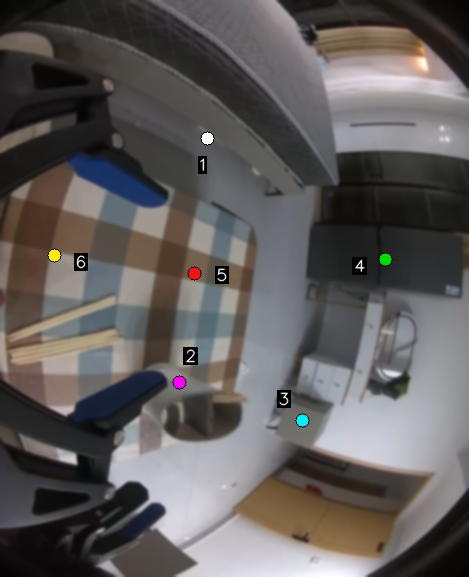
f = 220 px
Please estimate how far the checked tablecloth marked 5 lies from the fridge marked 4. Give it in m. As the crow flies, the checked tablecloth marked 5 to the fridge marked 4 is 1.6 m.
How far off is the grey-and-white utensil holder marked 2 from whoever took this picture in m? The camera's distance to the grey-and-white utensil holder marked 2 comes out to 0.3 m.
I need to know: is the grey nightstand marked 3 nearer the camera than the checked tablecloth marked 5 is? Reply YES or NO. NO.
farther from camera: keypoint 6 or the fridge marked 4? Between the fridge marked 4 and keypoint 6, the one that lies farther from the camera is the fridge marked 4.
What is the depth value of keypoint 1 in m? From the viewpoint of this photo, keypoint 1 is 0.8 m away.
